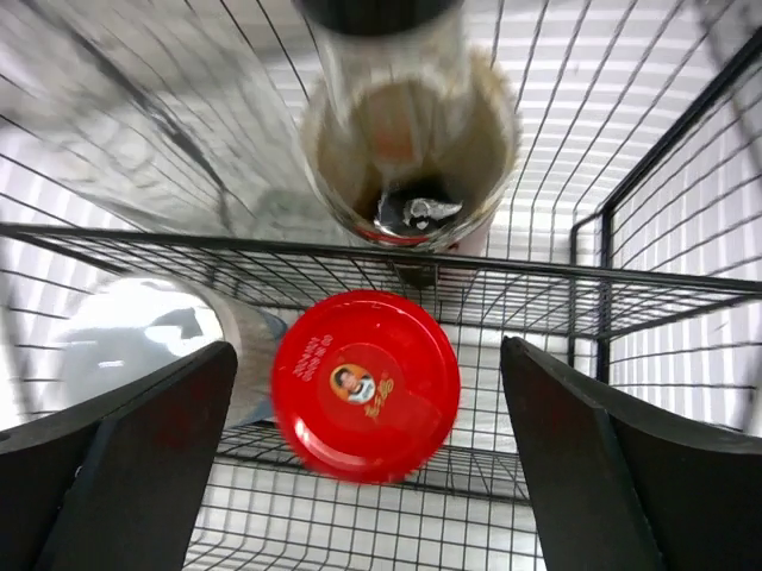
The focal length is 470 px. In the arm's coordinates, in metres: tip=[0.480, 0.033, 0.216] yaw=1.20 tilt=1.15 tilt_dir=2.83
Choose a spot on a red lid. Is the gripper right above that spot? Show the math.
Red lid: at (367, 387)
Where the gripper would land: (372, 354)
Gap right in the image ≈ -0.002 m
Gap up in the image ≈ -0.011 m
Image right, in the arm's axes = (cos(yaw), sin(yaw)) = (cos(1.20), sin(1.20)) = (0.362, 0.932)
Image up, in the arm's axes = (-sin(yaw), cos(yaw)) = (-0.932, 0.362)
Move = gap right × image right + gap up × image up = -0.002 × (0.362, 0.932) + (-0.011) × (-0.932, 0.362) = (0.010, -0.006) m
New position = tip + move = (0.480, 0.033) + (0.010, -0.006) = (0.490, 0.027) m
Length of the move = √(0.010² + (-0.006)²) = 0.012 m
Lined up (within 0.02 m)? 0.012 < 0.02, so yes
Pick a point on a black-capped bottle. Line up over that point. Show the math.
Black-capped bottle: at (405, 144)
Where the gripper would land: (372, 354)
Gap right in the image ≈ 0.018 m
Gap up in the image ≈ 0.046 m
Image right, in the arm's axes = (cos(yaw), sin(yaw)) = (cos(1.20), sin(1.20)) = (0.362, 0.932)
Image up, in the arm's axes = (-sin(yaw), cos(yaw)) = (-0.932, 0.362)
Move = gap right × image right + gap up × image up = 0.018 × (0.362, 0.932) + 0.046 × (-0.932, 0.362) = (-0.036, 0.033) m
New position = tip + move = (0.480, 0.033) + (-0.036, 0.033) = (0.444, 0.066) m
Length of the move = √((-0.036)² + 0.033²) = 0.049 m
Lined up before moving (within 0.02 m)? 0.049 ≥ 0.02, so no
